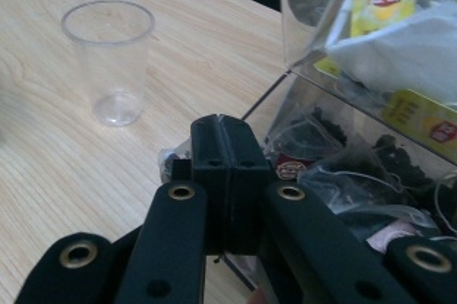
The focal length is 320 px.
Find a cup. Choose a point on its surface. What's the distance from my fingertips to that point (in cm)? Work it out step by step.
Where the fingertips would meet: at (210, 146), depth ~ 11.2 cm
Cup: at (107, 25), depth ~ 28.1 cm
Ahead = object depth - fingertip depth = 28.1 - 11.2 = 16.9 cm
Right of the fingertips ~ -7.8 cm
Down from the fingertips ~ -9.7 cm
Straight-line distance = sqrt(ahead**2 + right**2 + down**2) = sqrt(16.9**2 + (-7.8)**2 + (-9.7)**2) = 21.0 cm
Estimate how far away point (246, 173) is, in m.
0.082
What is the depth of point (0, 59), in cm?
35.6
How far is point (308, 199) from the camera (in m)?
0.072
